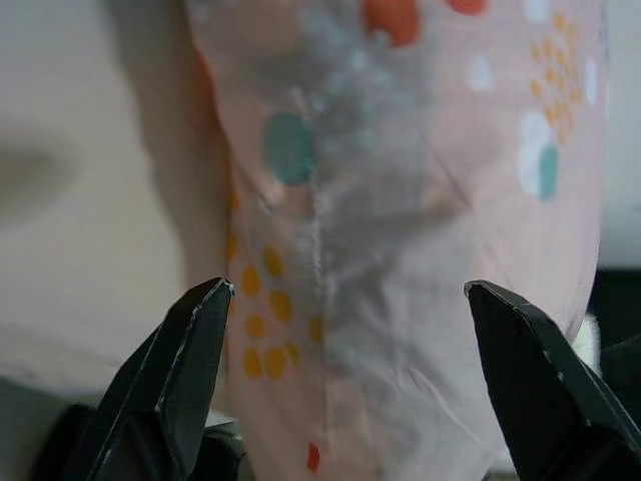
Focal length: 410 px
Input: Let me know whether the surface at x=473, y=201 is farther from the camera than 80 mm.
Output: yes
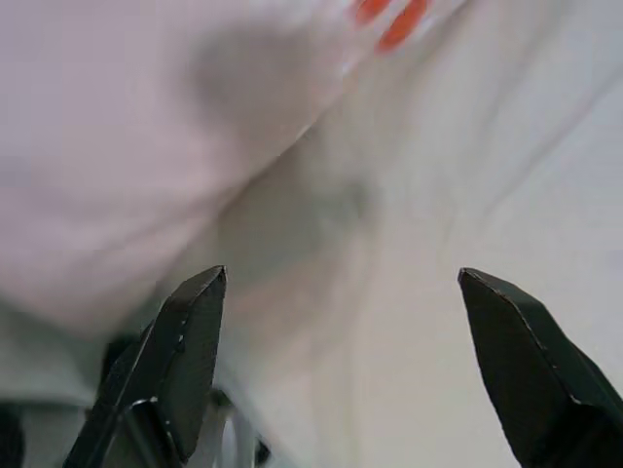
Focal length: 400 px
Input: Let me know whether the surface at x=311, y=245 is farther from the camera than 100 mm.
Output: yes
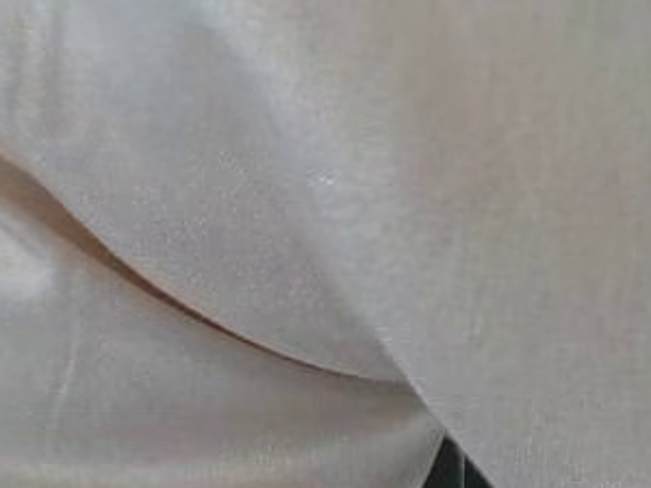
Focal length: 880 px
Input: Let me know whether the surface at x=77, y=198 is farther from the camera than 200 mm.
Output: no
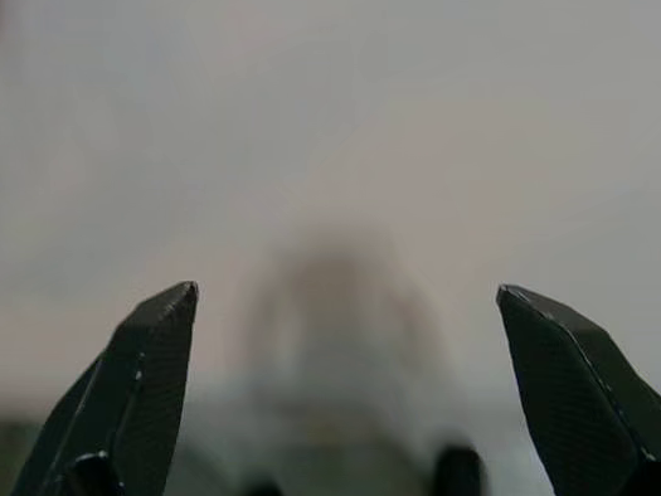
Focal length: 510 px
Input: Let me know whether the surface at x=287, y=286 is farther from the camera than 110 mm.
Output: yes
